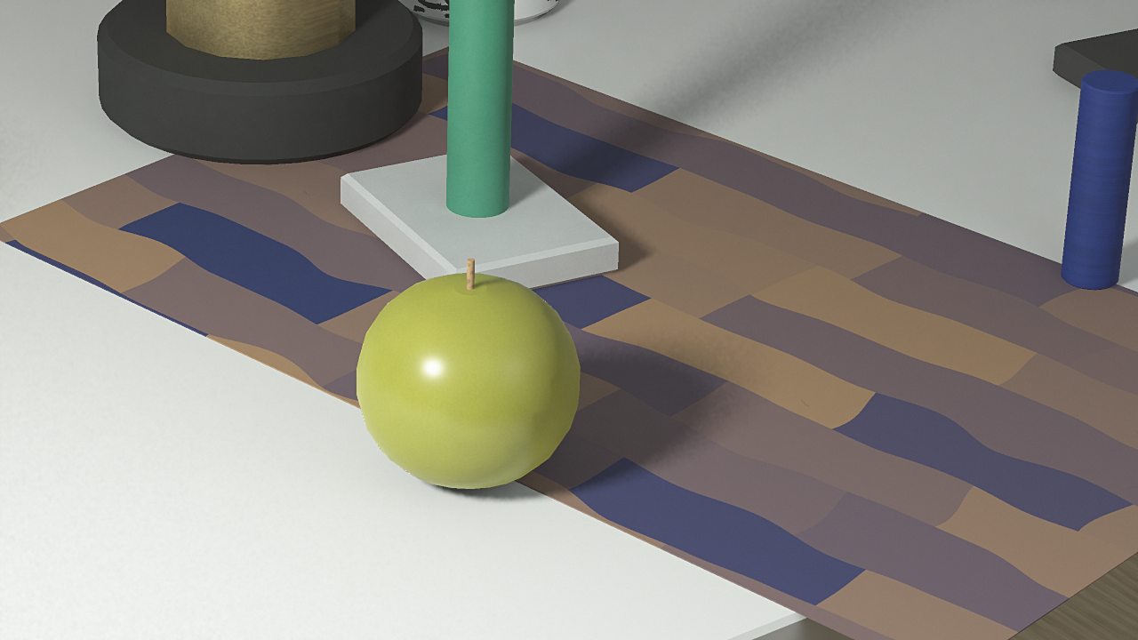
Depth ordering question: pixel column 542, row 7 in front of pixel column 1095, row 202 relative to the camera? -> nope
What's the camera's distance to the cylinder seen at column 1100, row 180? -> 1.26 meters
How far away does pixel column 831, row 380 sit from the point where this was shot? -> 1.21 meters
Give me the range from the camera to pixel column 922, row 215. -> 1.33 meters
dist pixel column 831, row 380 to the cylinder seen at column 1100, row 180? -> 0.13 meters
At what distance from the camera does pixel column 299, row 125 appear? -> 1.34 meters
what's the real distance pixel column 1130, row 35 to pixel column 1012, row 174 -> 0.13 meters
